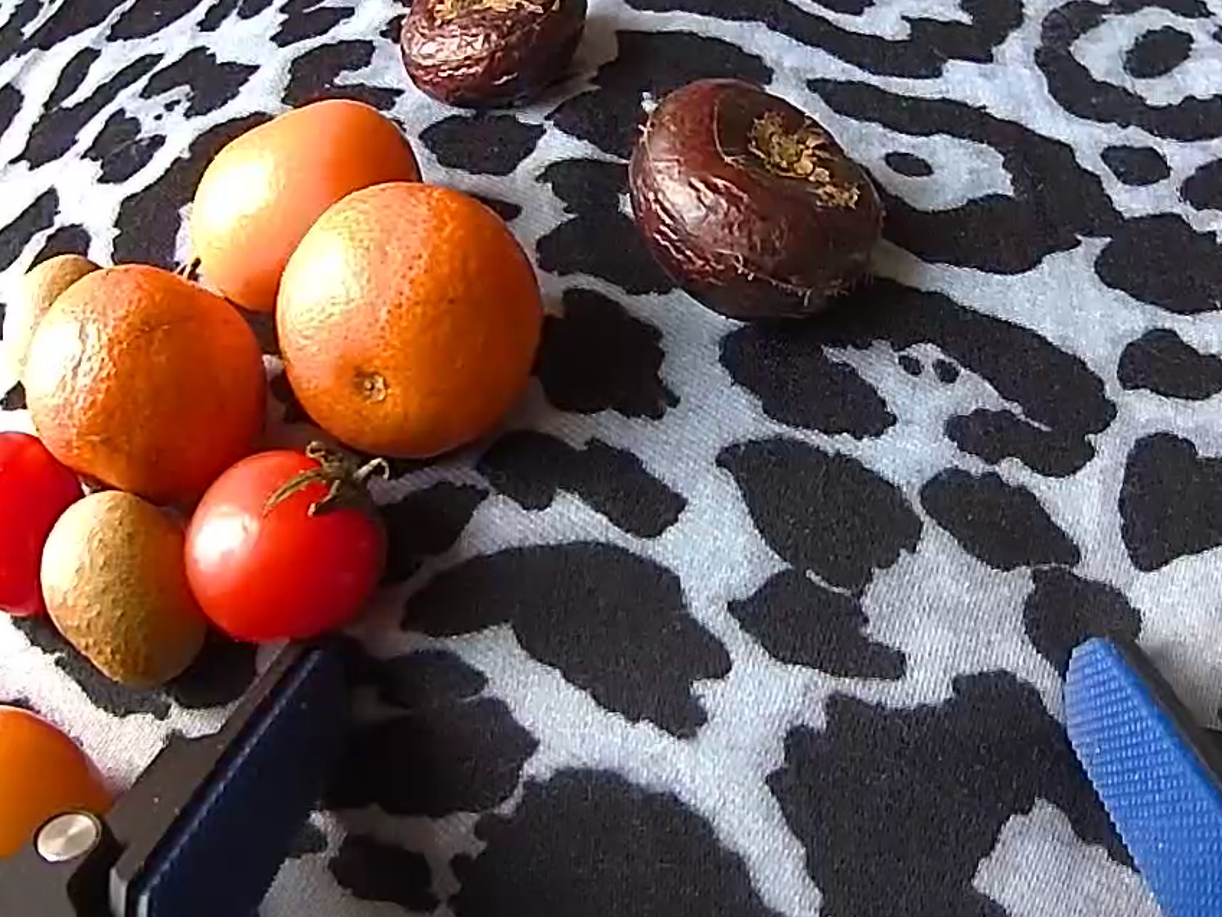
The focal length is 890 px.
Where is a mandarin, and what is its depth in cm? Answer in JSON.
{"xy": [411, 310], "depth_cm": 11.0}
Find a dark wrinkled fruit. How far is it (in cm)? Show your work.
Pixel: (748, 199)
Opposite edges: (654, 109), (839, 293)
Size in the image = √((839 - 654)² + (293 - 109)²) = 261 px
Real size ≈ 4.1 cm
Distance from the camera = focal length × real size / size in the image = 890 × 4.1 / 261 = 14.0 cm
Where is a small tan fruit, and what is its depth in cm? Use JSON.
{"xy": [116, 590], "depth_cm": 9.8}
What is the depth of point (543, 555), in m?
0.121
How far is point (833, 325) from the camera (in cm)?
14.4
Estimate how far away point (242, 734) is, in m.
0.082
